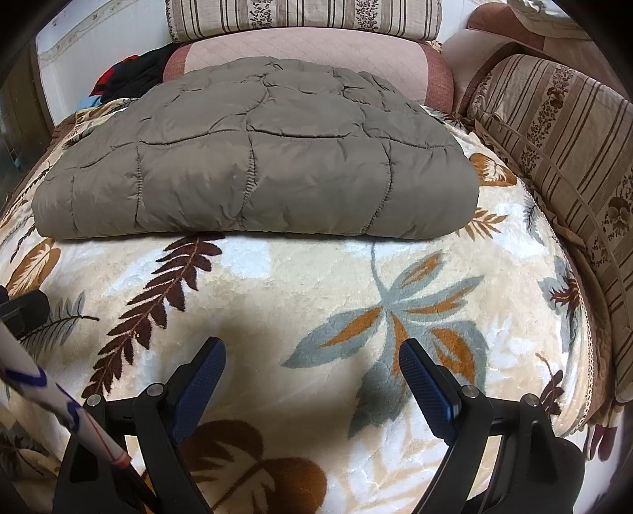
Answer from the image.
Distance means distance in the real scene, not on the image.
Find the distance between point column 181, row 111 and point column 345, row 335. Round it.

It comes to 23 centimeters.

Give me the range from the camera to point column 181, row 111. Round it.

It's about 15 centimeters away.

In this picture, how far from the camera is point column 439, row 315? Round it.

Its depth is about 17 centimeters.

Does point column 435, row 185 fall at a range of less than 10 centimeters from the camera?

no

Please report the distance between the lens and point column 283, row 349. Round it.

Looks like 15 centimeters.

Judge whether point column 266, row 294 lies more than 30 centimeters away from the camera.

no

